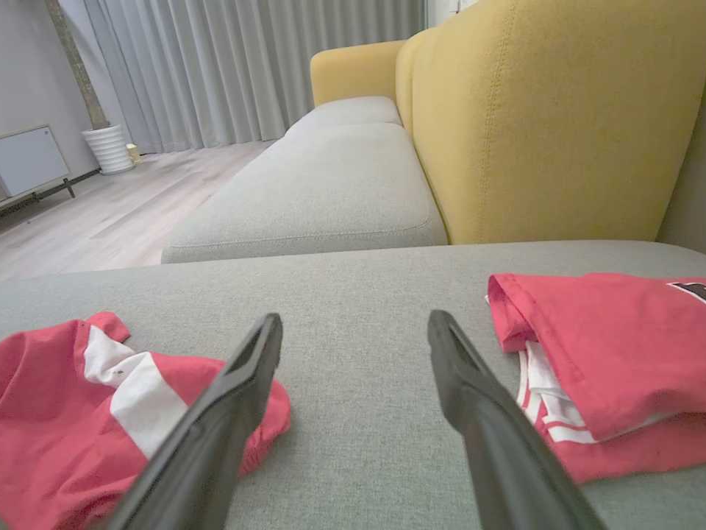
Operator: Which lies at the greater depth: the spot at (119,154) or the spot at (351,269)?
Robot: The spot at (119,154).
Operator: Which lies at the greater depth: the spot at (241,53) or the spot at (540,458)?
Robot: The spot at (241,53).
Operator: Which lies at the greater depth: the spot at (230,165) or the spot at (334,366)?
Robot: The spot at (230,165).
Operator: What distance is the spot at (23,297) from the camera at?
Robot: Roughly 488 mm.
